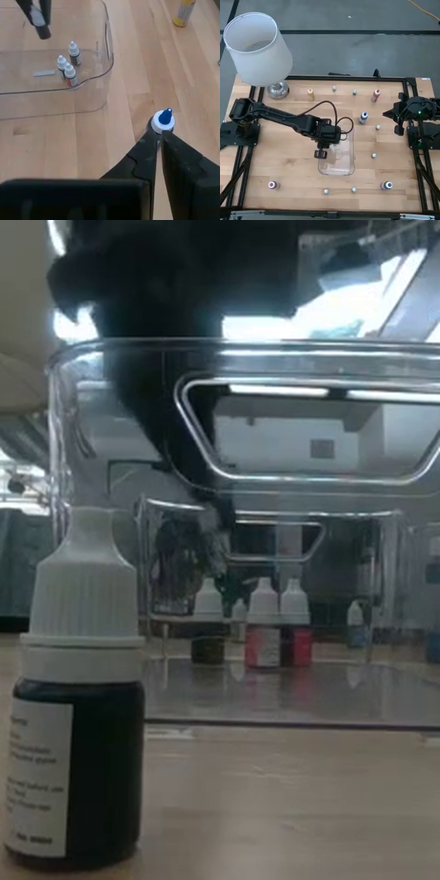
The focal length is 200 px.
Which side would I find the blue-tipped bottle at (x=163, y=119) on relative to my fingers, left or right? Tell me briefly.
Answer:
Right, that's it.
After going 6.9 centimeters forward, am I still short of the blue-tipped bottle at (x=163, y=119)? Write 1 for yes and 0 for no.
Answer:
1
